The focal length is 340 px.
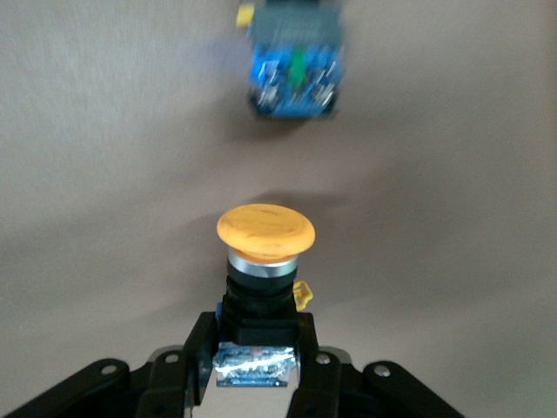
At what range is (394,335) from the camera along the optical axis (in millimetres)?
208

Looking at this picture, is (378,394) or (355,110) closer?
(378,394)

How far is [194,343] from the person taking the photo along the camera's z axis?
0.129 meters

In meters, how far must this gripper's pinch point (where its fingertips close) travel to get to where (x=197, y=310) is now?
0.044

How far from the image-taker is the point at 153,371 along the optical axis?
0.362 feet

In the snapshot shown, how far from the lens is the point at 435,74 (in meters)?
0.159

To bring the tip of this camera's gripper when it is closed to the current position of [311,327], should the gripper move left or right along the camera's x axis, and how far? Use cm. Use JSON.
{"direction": "right", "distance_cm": 2.4}

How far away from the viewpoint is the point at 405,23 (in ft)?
0.494

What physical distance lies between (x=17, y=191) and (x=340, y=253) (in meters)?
0.164

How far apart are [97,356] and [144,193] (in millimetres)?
105

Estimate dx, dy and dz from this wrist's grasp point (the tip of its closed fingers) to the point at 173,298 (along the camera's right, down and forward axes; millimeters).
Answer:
(-48, -11, 22)

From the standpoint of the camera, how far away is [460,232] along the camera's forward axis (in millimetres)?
188

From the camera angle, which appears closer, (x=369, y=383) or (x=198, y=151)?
(x=369, y=383)

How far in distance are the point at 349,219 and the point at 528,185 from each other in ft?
0.331

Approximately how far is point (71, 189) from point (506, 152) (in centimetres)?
22.1

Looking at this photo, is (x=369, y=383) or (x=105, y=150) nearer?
(x=369, y=383)

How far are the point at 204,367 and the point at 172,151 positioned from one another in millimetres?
97

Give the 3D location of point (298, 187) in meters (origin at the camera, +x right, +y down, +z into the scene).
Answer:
(0.009, -0.011, 0.171)

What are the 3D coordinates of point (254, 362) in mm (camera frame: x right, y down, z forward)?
(-11, 66, 146)

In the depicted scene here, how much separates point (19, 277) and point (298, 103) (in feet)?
0.547

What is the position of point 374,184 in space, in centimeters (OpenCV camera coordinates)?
(4.9, -1.4, 17.4)

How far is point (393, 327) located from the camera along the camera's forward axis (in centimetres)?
20.6

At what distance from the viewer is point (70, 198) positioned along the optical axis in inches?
6.38

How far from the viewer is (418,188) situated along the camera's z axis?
17.7 cm

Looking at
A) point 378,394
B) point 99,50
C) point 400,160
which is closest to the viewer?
point 378,394

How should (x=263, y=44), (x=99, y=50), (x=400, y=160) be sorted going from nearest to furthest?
(x=263, y=44) < (x=99, y=50) < (x=400, y=160)

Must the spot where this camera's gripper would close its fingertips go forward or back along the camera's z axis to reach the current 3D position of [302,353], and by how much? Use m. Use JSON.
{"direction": "back", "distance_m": 0.041}
